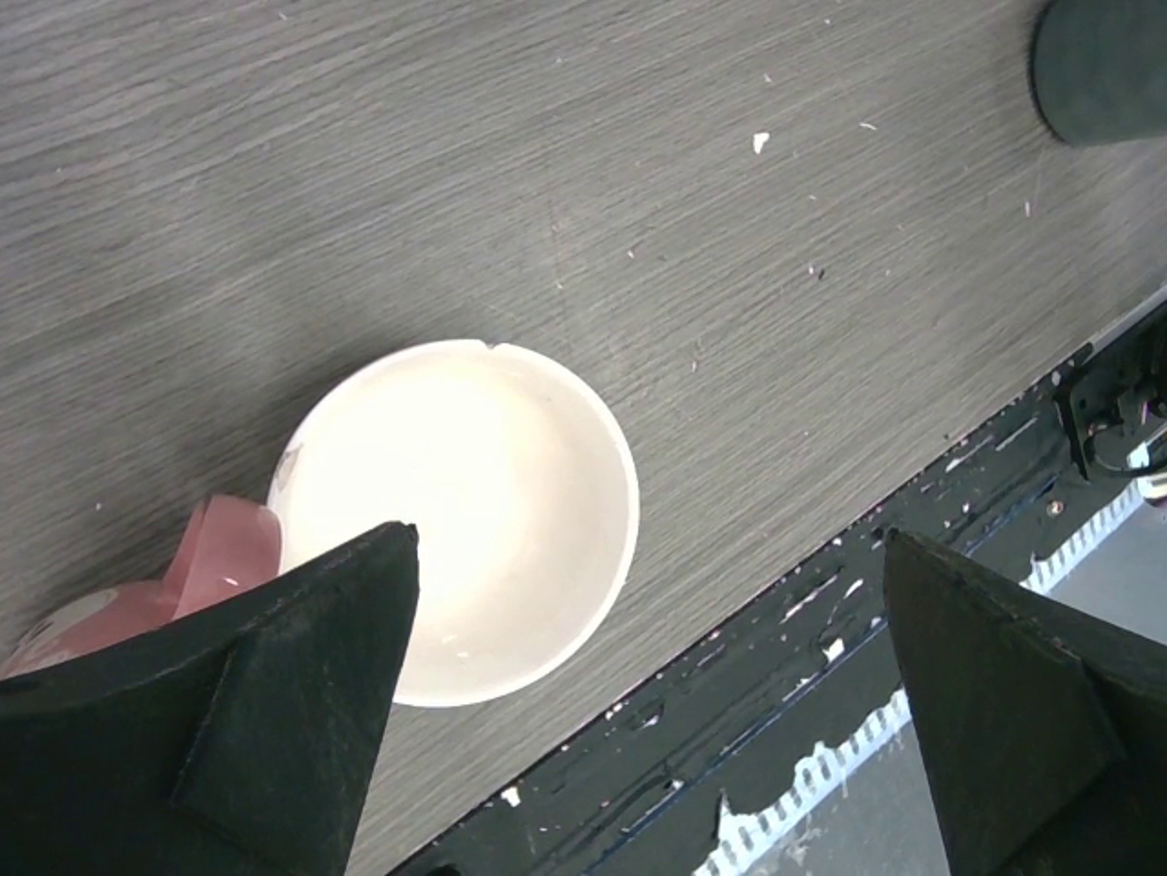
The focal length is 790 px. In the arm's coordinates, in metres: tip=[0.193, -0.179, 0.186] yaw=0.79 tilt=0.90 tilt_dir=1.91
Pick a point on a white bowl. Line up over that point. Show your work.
White bowl: at (460, 442)
Spot straight below the gripper: (444, 456)
Offset right in the picture ≈ 0.006 m
Offset up in the picture ≈ 0.006 m
Picture right, in the arm's axes = (cos(yaw), sin(yaw)) = (cos(0.79), sin(0.79)) = (0.704, 0.710)
Picture up, in the arm's axes = (-sin(yaw), cos(yaw)) = (-0.710, 0.704)
Move = offset right × picture right + offset up × picture up = 0.006 × (0.704, 0.710) + 0.006 × (-0.710, 0.704) = (0.000, 0.008) m
New position = tip + move = (0.193, -0.179) + (0.000, 0.008) = (0.193, -0.171) m
Length of the move = √(0.000² + 0.008²) = 0.008 m
Lined up to begin with (within 0.02 m)? 0.008 < 0.02, so yes
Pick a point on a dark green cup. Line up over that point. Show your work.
Dark green cup: at (1153, 68)
Spot straight below the gripper: (444, 456)
Offset right in the picture ≈ 0.320 m
Offset up in the picture ≈ 0.175 m
Picture right, in the arm's axes = (cos(yaw), sin(yaw)) = (cos(0.79), sin(0.79)) = (0.704, 0.710)
Picture up, in the arm's axes = (-sin(yaw), cos(yaw)) = (-0.710, 0.704)
Move = offset right × picture right + offset up × picture up = 0.320 × (0.704, 0.710) + 0.175 × (-0.710, 0.704) = (0.101, 0.350) m
New position = tip + move = (0.193, -0.179) + (0.101, 0.350) = (0.294, 0.171) m
Length of the move = √(0.101² + 0.350²) = 0.364 m
Lined up to begin with (within 0.02 m)? 0.364 ≥ 0.02, so no
